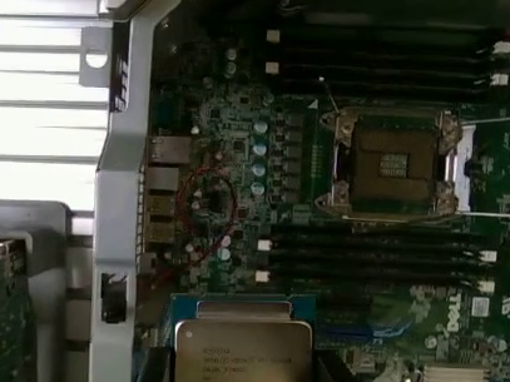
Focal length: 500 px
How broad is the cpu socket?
81 mm
